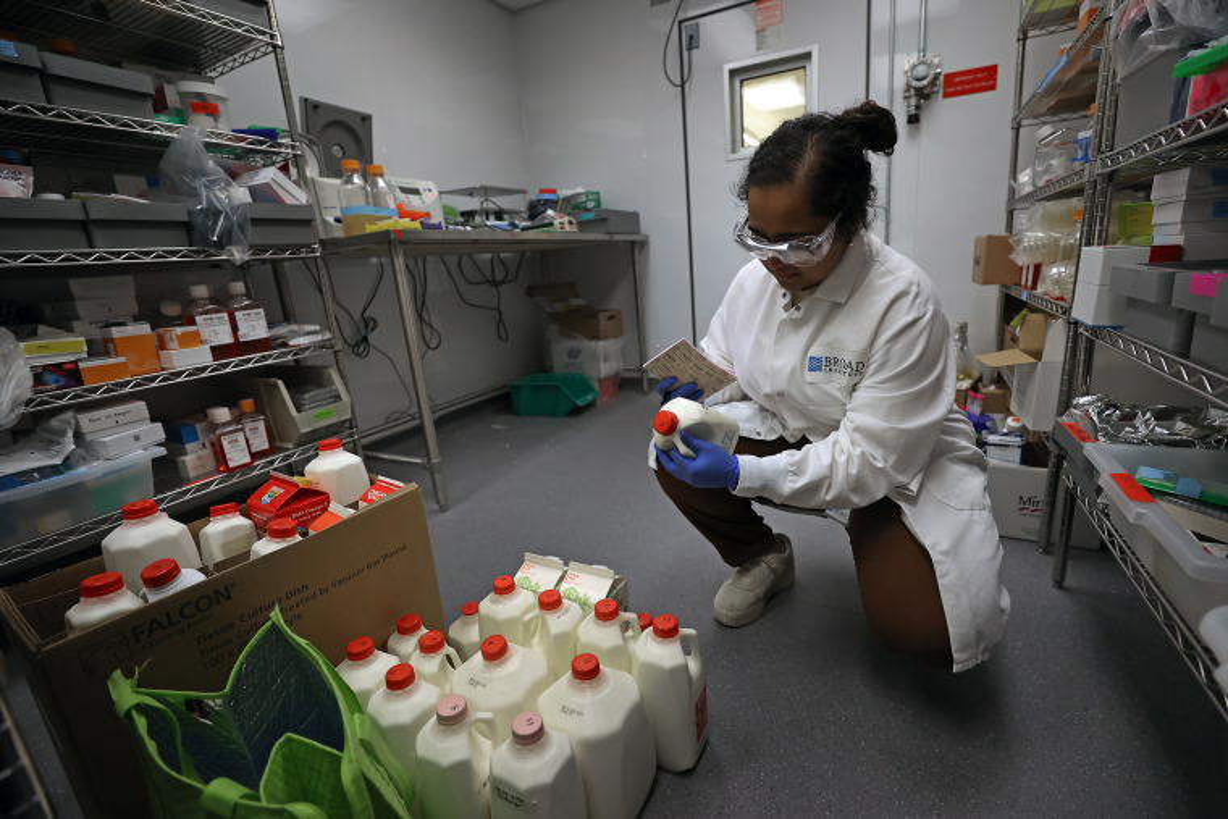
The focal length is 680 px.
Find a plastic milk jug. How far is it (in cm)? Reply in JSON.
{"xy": [672, 692], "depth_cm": 100.6}
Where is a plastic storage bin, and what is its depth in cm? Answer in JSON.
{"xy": [136, 225], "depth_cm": 148.1}
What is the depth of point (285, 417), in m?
1.83
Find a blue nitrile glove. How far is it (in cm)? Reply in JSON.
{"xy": [702, 464], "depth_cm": 111.4}
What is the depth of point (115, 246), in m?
1.45
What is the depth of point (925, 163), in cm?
249.6
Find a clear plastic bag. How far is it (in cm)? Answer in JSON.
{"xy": [207, 196], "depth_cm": 159.8}
